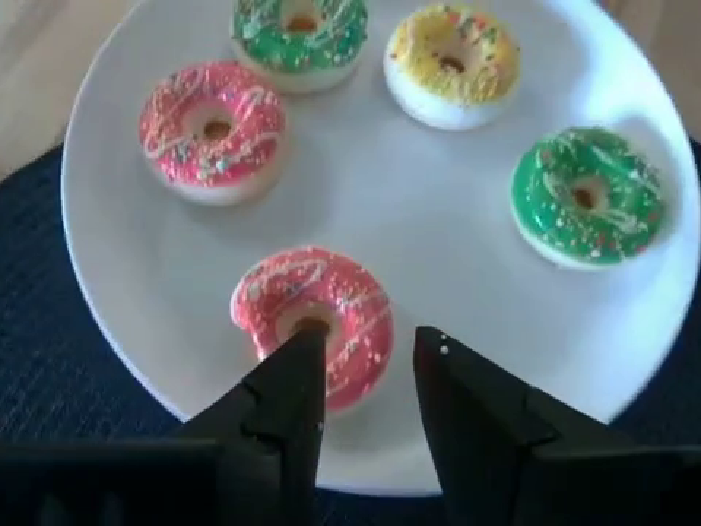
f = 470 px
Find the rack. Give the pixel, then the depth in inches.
I can't tell, because I don't see any rack.
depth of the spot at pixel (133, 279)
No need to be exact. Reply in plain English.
It's 5 in away.
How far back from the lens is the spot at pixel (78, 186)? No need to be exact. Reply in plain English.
Estimated at 5 in.
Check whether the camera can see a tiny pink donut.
yes
